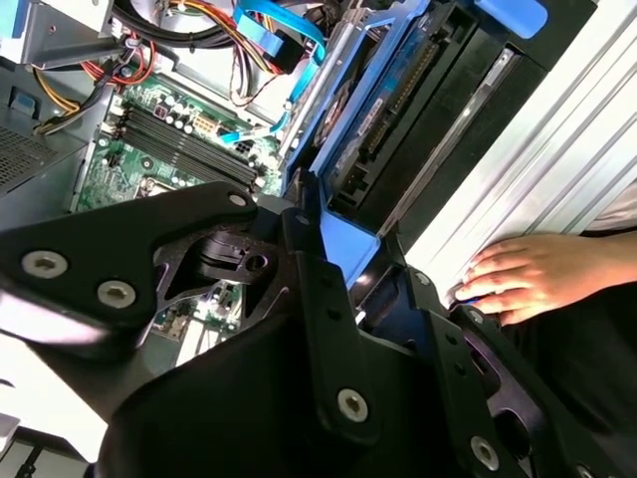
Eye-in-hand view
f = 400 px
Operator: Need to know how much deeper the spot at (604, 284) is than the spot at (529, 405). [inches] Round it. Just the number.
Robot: 13
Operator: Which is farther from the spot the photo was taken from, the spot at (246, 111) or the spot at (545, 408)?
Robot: spot at (246, 111)
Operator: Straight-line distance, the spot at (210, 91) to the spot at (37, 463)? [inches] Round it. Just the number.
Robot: 63
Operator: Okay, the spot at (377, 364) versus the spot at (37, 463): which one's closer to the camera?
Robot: spot at (377, 364)
